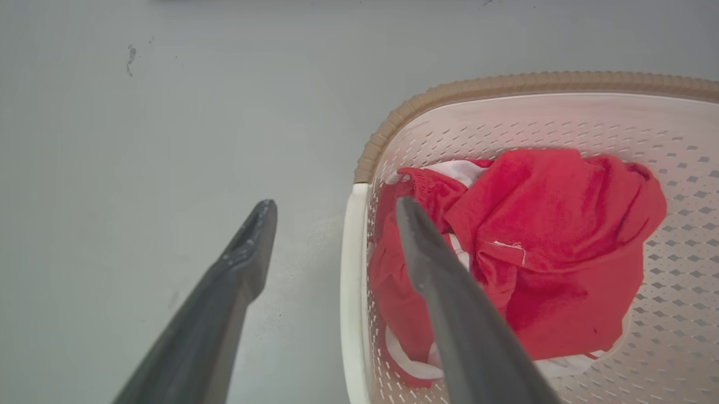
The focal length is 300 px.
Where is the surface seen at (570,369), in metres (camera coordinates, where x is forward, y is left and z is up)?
(0.290, -0.197, -0.157)

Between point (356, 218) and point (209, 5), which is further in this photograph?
point (209, 5)

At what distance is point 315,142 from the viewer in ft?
1.210

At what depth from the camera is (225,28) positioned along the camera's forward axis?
0.392 metres

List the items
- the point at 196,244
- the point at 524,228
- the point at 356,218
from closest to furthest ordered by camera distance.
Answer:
the point at 356,218, the point at 524,228, the point at 196,244

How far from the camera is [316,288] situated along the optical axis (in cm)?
33.2

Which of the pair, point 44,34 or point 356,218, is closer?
point 356,218

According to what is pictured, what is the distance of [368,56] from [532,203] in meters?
0.260

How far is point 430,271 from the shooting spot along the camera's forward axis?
0.076 meters

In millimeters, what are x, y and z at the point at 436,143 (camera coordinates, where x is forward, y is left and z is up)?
(254, -64, 49)

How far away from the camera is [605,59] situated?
374 mm

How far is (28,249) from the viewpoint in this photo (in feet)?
1.186

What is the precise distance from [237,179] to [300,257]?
126mm

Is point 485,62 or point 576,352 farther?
point 485,62

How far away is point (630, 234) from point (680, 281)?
6.7 cm

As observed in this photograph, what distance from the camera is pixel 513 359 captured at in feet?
0.182

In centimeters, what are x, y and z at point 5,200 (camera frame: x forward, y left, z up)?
(37.2, 48.9, 0.0)

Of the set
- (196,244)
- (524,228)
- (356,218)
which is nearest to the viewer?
(356,218)

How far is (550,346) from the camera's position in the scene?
0.897ft

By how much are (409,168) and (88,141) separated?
16.89 inches

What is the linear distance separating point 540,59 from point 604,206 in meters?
0.214

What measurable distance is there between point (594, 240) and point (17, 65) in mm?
775

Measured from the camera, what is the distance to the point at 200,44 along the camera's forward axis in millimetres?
391
